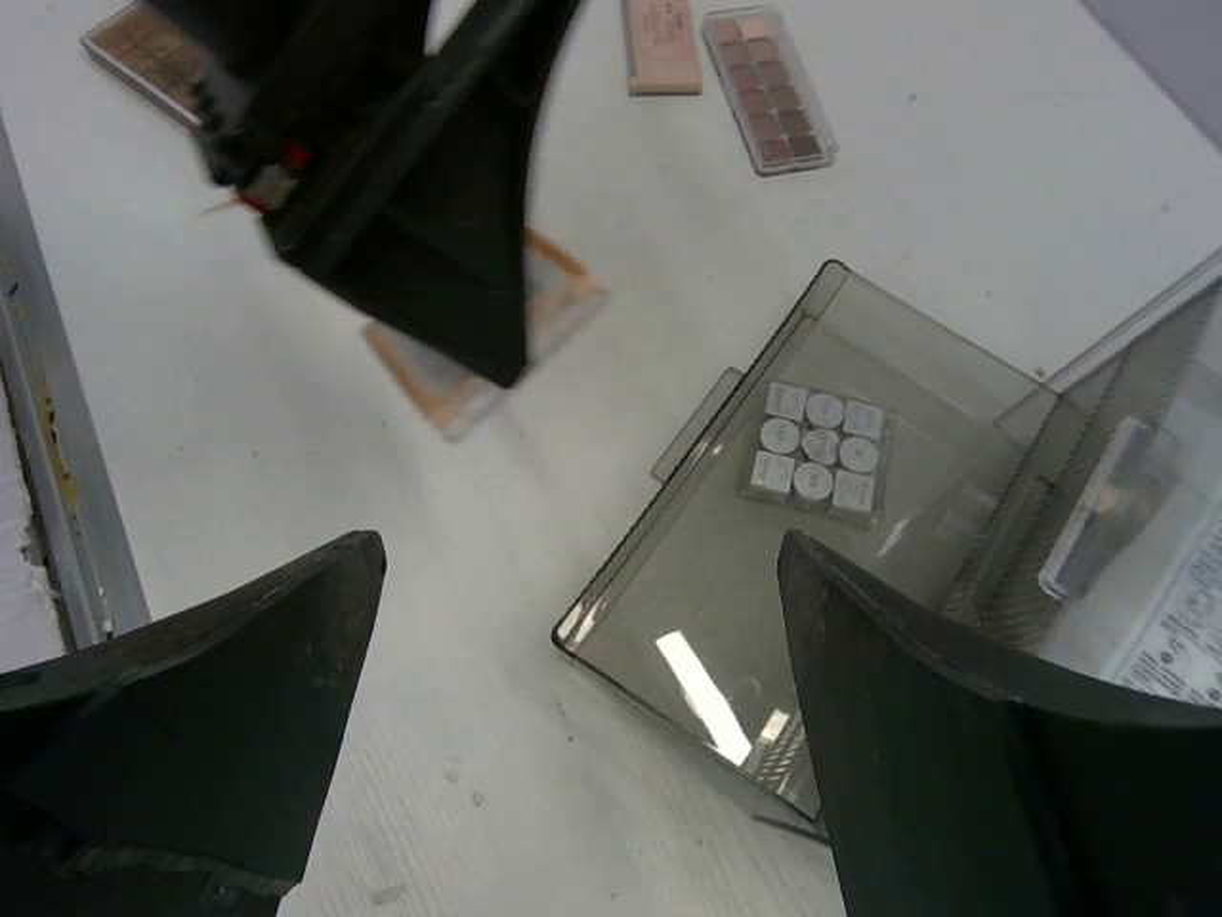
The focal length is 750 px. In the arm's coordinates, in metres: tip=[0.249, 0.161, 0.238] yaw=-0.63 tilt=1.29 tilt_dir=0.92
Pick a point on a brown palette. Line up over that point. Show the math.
Brown palette: pixel (760, 75)
Where the gripper would land: (556, 688)
Offset right in the picture ~ 0.117 m
Offset up in the picture ~ 0.385 m
Picture right, in the arm's axes = (cos(yaw), sin(yaw)) = (cos(-0.63), sin(-0.63)) = (0.808, -0.589)
Picture up, in the arm's axes = (-sin(yaw), cos(yaw)) = (0.589, 0.808)
Move = offset right * picture right + offset up * picture up = 0.117 * (0.808, -0.589) + 0.385 * (0.589, 0.808) = (0.321, 0.242) m
Goal = tip + move = (0.249, 0.161) + (0.321, 0.242) = (0.570, 0.403) m
Distance to move = sqrt(0.321**2 + 0.242**2) = 0.402 m
Lined up before the move (within 0.02 m)? 0.402 >= 0.02, so no
